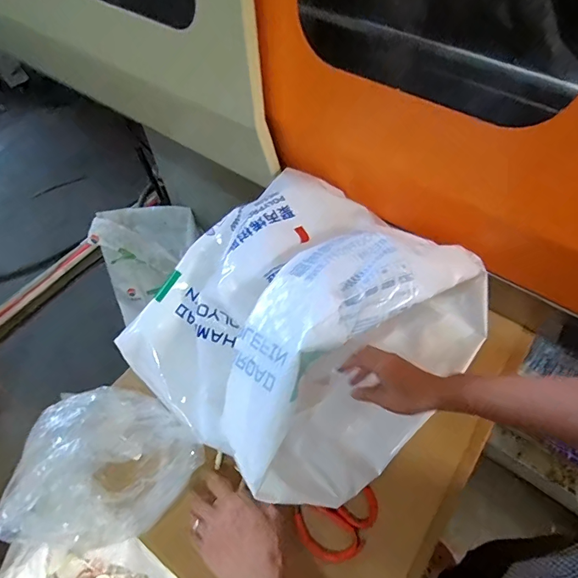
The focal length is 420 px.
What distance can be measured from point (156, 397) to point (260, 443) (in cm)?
21.9

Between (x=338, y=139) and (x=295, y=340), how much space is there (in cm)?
31.9

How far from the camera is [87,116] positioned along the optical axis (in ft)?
5.88

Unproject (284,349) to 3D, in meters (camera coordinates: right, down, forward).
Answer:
(-0.005, 0.062, 0.428)

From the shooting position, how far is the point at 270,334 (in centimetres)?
45.2

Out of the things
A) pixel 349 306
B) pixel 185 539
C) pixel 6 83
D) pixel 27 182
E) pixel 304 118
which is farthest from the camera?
pixel 6 83

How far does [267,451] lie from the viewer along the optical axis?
42.2 cm

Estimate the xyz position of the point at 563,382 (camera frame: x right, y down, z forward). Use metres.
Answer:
(0.272, 0.093, 0.414)

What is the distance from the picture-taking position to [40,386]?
148.7 cm

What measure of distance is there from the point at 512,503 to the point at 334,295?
42.38 inches

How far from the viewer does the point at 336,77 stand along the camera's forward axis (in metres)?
0.52

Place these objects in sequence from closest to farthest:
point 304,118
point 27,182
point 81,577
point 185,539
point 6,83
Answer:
point 185,539 → point 304,118 → point 81,577 → point 27,182 → point 6,83

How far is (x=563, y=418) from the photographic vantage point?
16.03 inches

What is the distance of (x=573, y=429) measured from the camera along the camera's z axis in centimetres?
40.3

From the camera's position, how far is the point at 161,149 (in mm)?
1191

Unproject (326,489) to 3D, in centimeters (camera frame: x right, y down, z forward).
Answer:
(4.3, 23.0, 47.9)

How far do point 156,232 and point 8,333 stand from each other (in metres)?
0.72

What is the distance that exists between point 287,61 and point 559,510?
4.302 ft

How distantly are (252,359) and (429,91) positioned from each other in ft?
1.90

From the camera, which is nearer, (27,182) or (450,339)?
(450,339)

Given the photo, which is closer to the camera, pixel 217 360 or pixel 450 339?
pixel 217 360

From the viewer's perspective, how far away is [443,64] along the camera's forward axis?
2.194ft
